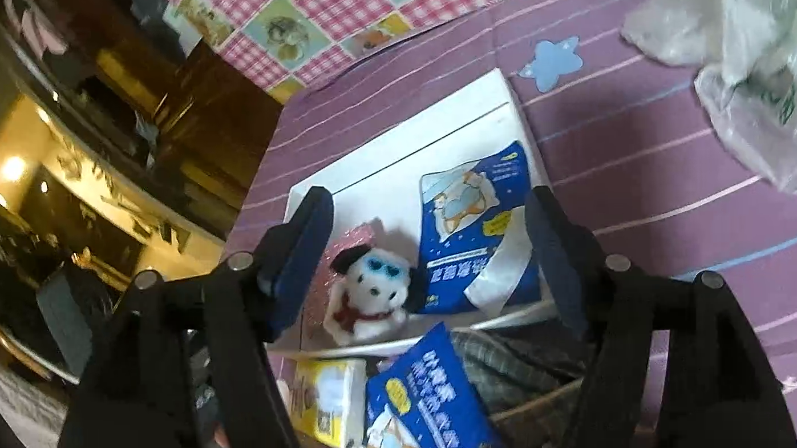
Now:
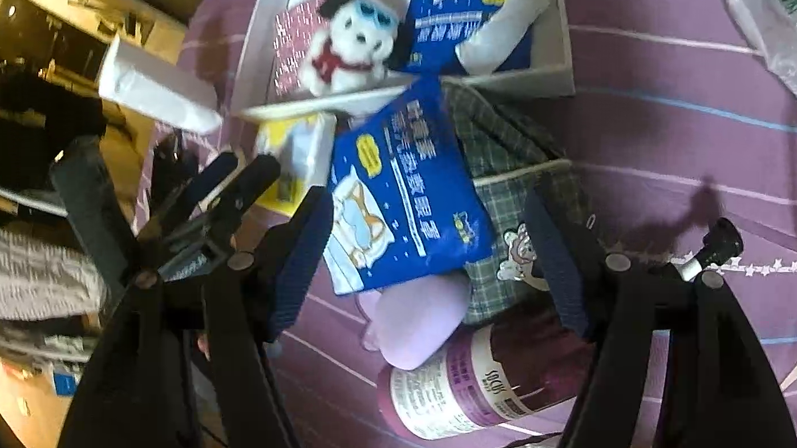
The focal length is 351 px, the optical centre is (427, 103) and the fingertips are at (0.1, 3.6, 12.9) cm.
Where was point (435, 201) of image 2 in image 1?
[461, 434]
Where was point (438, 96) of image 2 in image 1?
[449, 346]
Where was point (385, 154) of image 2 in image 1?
[412, 396]
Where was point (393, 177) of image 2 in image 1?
[421, 415]
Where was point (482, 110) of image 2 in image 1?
[492, 354]
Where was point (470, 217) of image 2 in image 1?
[493, 447]
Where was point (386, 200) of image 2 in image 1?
[418, 433]
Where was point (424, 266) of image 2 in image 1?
out of view
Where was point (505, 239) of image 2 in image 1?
out of view
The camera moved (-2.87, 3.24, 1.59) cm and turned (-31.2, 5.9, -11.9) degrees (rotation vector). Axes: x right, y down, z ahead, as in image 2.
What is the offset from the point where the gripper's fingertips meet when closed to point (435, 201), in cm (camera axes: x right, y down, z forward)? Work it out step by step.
Match in image 1: (461, 434)
Lens distortion: too large to triangulate
Depth ≈ 16.3 cm
Right of the camera ≈ 0.4 cm
Down from the camera ≈ 4.7 cm
From the fingertips = (right, down, depth) − fingertips = (0.4, 4.7, 16.3) − (0.1, 3.6, 12.9) = (0.3, 1.1, 3.4) cm
If I closed now, would that point be between the fingertips? no
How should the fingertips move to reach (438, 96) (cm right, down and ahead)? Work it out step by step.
Match in image 1: (449, 346)
Lens distortion: too large to triangulate
Depth ≈ 17.5 cm
Right of the camera = (x − centre x) × depth / focal length = (438 − 427) × 17.5 / 351 = 0.5 cm
Down from the camera = (y − centre y) × depth / focal length = (96 − 103) × 17.5 / 351 = -0.3 cm
From the fingertips = (right, down, depth) − fingertips = (0.5, -0.3, 17.5) − (0.1, 3.6, 12.9) = (0.4, -3.9, 4.6) cm
If I closed now, would that point be between the fingertips? no
